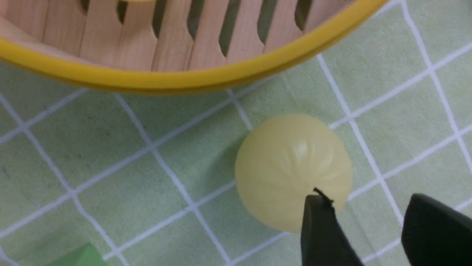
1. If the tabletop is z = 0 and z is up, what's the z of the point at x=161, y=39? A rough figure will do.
Around 25 millimetres.
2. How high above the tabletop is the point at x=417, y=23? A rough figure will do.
Around 0 millimetres.
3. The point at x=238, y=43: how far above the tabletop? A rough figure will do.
Around 23 millimetres.
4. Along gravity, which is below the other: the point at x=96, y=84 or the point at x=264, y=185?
The point at x=264, y=185.
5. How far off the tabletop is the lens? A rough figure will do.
Around 167 millimetres.
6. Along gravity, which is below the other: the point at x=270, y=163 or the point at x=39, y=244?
The point at x=39, y=244.
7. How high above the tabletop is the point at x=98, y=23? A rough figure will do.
Around 27 millimetres.
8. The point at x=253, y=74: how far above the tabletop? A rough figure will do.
Around 65 millimetres.
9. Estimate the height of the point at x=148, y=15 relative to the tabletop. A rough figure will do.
Around 26 millimetres.
